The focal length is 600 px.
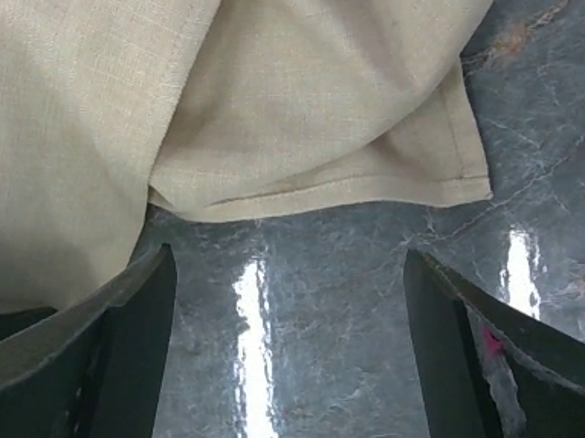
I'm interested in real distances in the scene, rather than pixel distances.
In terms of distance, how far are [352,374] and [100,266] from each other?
13.1cm

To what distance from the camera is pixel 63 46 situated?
0.217 meters

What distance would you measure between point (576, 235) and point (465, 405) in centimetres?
16.5

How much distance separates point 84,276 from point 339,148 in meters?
0.145

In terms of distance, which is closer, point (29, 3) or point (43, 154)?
point (29, 3)

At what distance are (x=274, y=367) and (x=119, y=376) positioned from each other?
18.2cm

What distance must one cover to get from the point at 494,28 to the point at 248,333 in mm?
173

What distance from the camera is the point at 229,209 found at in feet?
0.852

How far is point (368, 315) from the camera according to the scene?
0.267 m

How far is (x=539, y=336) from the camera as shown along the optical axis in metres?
0.092

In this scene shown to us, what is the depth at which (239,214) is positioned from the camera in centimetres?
26.1

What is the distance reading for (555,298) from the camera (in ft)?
0.804

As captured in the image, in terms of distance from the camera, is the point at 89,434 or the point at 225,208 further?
the point at 225,208

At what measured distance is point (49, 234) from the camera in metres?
0.269

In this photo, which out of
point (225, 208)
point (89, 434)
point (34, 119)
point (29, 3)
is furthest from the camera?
point (225, 208)

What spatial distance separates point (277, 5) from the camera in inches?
8.94

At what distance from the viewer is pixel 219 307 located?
0.286 metres

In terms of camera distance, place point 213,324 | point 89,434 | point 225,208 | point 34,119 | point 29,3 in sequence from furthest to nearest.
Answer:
point 213,324 > point 225,208 > point 34,119 > point 29,3 > point 89,434

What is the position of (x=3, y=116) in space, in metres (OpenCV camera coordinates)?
(-0.115, -0.041, 0.235)

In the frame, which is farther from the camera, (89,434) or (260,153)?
(260,153)

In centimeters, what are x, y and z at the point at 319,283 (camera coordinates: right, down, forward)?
(1.2, 2.9, 27.2)

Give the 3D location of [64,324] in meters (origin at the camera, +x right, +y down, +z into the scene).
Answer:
(-0.037, 0.017, 0.099)

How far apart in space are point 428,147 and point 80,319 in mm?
185
